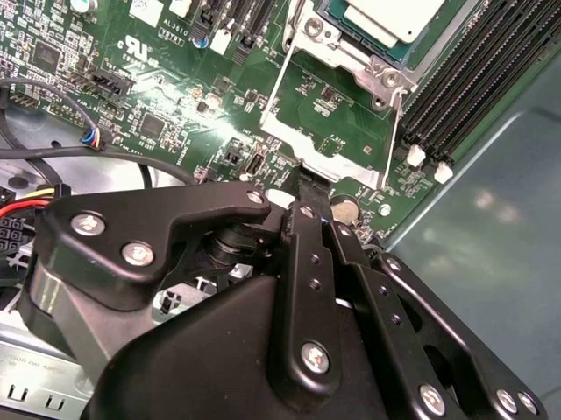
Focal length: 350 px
What's farther from the viewpoint: point <344, 97> or point <489, 404>?
A) point <489, 404> B) point <344, 97>
Answer:
B
Which is farther away in this picture, point <227, 367> or point <397, 164>?
A) point <227, 367> B) point <397, 164>
Answer:
B
For this image, determine the depth of point <95, 18>.
A) 10 centimetres B) 26 centimetres C) 16 centimetres D) 41 centimetres
Answer:
C
Checking: how far is point <227, 367> from point <489, 404>?
A) 6 centimetres B) 11 centimetres
Answer:
A
please estimate depth for point <440, 70>
A) 18 centimetres B) 38 centimetres
Answer:
A
